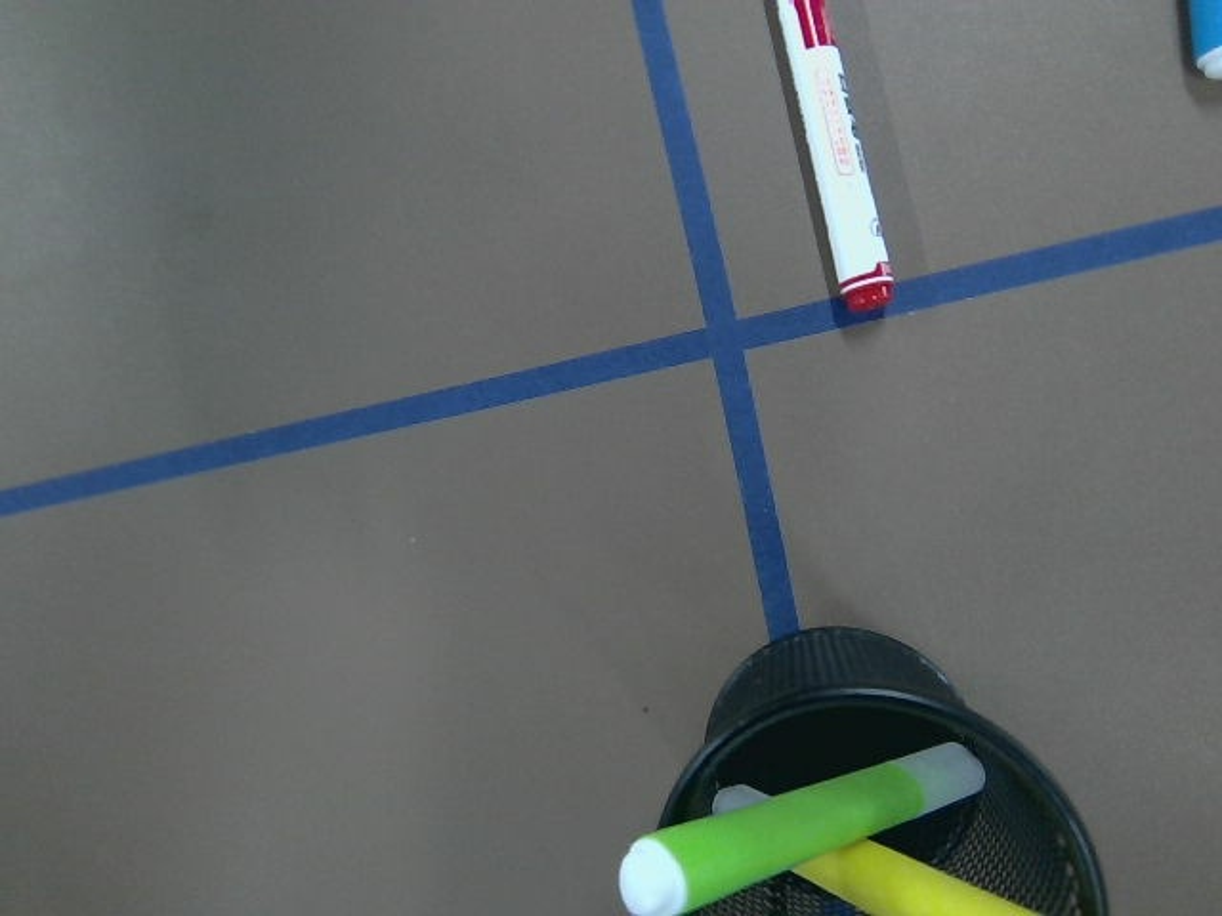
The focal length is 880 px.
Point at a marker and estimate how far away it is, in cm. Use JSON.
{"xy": [854, 233], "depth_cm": 26.4}
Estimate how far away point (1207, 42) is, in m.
0.251
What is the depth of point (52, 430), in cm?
33.3
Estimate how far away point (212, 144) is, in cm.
32.2
